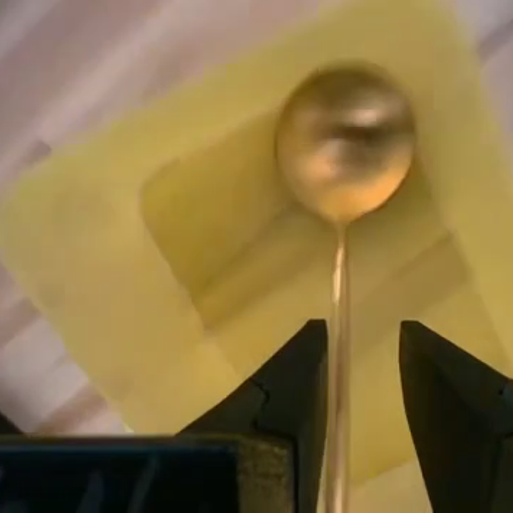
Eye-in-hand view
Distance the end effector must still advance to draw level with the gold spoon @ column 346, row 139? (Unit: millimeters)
Counting only the direction the gripper points, the gold spoon @ column 346, row 139 is ahead of the jaw tips by 63 millimetres.
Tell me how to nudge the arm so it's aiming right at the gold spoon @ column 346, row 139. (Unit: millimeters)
In the wrist camera view, aligning the jaws with the gold spoon @ column 346, row 139 takes a move of 2 millimetres to the left and 39 millimetres up.
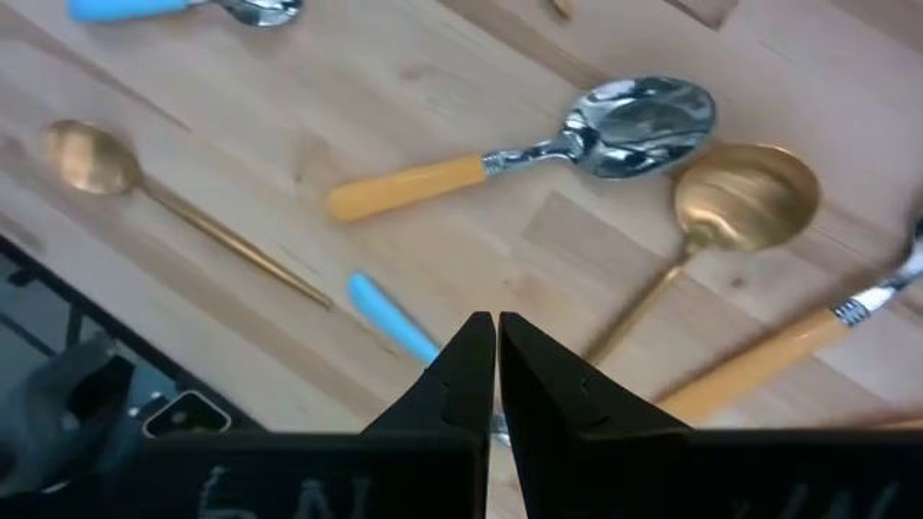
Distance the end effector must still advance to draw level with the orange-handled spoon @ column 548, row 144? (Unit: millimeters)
Counting only the direction the gripper points, the orange-handled spoon @ column 548, row 144 is ahead of the jaw tips by 121 millimetres.
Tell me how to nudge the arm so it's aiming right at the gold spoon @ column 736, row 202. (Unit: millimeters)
In the wrist camera view, aligning the jaws with the gold spoon @ column 736, row 202 takes a move of 101 millimetres to the right and 9 millimetres up.
